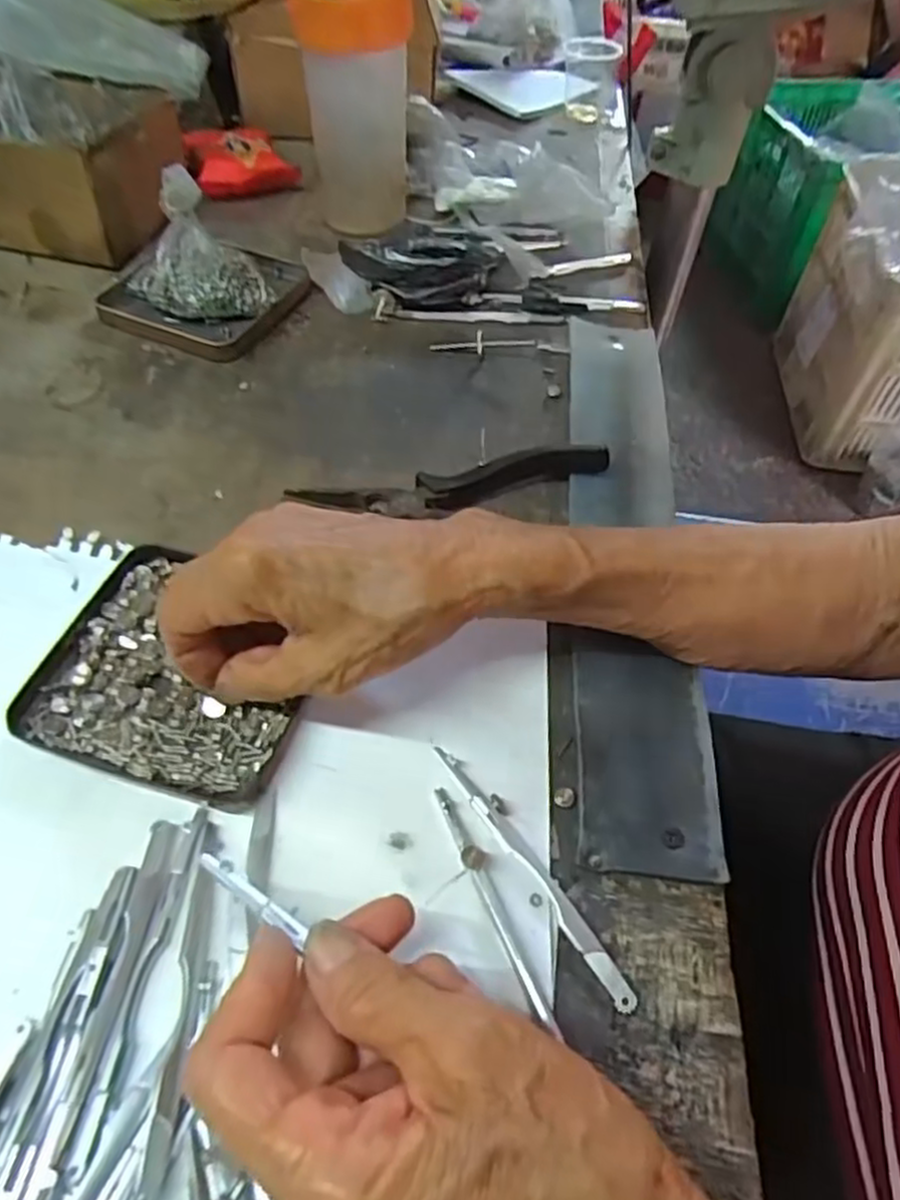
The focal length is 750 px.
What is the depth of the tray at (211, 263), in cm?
43.5
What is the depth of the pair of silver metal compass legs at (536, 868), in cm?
25.0
